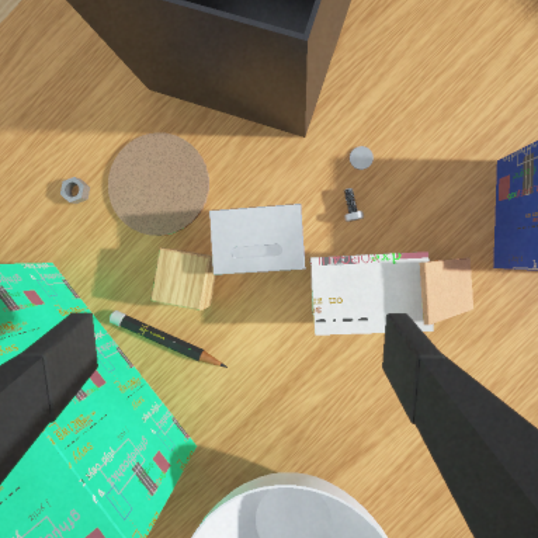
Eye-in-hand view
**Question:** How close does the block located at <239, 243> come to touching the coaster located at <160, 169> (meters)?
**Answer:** 0.018

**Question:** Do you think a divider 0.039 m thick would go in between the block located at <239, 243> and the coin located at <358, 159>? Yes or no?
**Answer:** Yes

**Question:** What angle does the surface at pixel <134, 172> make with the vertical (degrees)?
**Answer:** 90

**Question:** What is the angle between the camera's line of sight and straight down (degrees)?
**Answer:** 5

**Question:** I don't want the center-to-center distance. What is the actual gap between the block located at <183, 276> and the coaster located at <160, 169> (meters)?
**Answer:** 0.013

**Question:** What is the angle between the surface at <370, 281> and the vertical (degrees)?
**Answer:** 90

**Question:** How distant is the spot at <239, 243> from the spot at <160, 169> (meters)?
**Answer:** 0.108

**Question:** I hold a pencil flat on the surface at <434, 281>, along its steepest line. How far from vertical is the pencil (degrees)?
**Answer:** 42

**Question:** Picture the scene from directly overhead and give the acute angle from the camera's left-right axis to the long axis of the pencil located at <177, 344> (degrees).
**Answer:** 22

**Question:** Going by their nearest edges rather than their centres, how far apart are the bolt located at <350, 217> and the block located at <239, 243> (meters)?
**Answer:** 0.034

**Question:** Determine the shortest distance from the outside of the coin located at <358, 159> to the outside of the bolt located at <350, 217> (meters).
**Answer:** 0.018

